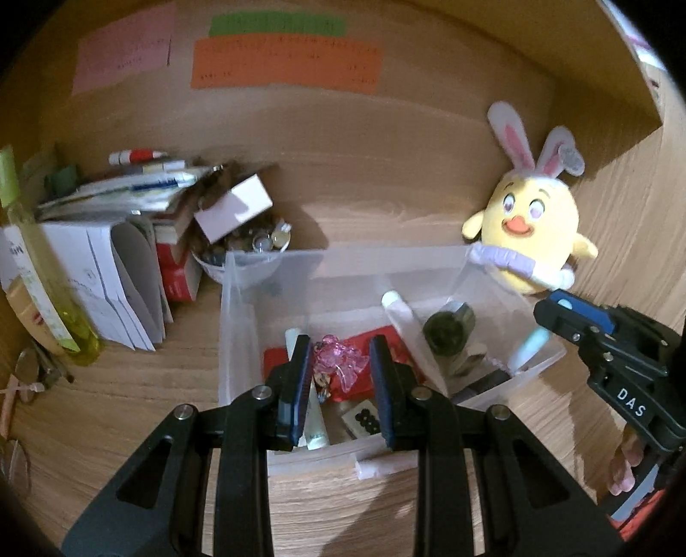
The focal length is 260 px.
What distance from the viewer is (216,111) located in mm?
220

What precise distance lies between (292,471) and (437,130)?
39.3cm

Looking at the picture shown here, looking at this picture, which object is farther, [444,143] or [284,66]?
[444,143]

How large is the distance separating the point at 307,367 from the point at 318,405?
9.7cm

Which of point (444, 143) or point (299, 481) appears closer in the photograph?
point (299, 481)

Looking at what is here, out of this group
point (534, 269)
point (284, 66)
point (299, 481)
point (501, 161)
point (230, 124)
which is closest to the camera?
point (299, 481)

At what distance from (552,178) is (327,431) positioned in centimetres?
40.6

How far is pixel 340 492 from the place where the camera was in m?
0.137

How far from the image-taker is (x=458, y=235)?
1.342 ft

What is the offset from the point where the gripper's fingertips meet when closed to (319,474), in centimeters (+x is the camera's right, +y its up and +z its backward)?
(-1.6, -10.4, -1.6)

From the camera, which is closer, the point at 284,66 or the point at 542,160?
the point at 284,66

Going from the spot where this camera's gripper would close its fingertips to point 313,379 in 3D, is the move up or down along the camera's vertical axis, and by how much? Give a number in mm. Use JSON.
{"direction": "down", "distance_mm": 42}

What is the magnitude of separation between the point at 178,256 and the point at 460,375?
285 millimetres

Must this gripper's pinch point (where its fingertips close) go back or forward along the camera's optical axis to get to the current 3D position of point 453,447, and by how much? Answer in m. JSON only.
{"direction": "back", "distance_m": 0.079}

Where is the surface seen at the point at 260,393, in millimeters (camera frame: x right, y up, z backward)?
(-26, -38, -76)

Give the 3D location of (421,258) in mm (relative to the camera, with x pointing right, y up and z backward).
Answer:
(81, 18, -261)

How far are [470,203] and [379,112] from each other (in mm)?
210

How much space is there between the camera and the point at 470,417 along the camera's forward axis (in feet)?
0.223

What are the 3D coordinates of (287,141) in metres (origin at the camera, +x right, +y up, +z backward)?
(-0.063, 0.153, -0.265)

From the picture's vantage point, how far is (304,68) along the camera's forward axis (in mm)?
215

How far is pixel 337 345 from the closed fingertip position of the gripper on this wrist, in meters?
0.086

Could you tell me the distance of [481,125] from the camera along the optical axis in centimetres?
29.4

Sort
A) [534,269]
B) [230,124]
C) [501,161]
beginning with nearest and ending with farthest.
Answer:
[230,124] < [534,269] < [501,161]

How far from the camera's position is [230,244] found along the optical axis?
0.782ft

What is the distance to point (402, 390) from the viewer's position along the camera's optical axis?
0.081 m

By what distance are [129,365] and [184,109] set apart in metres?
0.269

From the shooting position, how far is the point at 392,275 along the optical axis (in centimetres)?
26.5
